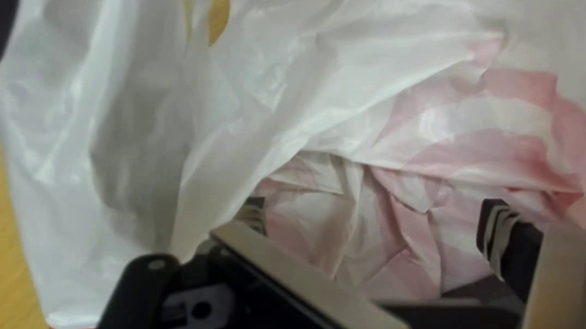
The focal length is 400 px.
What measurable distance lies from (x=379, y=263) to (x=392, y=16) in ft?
0.588

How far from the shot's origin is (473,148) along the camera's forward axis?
0.858 ft

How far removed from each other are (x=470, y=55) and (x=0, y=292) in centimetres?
38.6

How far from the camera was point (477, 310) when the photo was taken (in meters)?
0.093

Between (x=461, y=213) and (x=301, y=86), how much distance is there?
0.151m

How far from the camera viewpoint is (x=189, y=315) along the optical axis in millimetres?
109

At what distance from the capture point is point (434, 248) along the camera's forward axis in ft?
0.956

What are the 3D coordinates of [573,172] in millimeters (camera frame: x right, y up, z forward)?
(182, -5, 258)

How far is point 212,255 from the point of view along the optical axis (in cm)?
11.1

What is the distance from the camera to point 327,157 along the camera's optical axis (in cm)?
27.1

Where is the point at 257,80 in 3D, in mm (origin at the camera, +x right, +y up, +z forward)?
(-21, 50, 235)

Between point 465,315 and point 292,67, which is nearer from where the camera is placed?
point 465,315

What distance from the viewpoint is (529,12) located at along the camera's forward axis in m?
0.239

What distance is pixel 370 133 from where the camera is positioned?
25.2 cm

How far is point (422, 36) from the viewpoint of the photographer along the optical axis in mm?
227

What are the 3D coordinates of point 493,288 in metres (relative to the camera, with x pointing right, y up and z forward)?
(0.149, -0.092, 0.297)

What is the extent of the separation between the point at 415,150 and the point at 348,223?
7.0 cm

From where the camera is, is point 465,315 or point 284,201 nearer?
point 465,315

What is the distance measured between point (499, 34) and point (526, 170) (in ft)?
0.298

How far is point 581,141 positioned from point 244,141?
0.702 ft
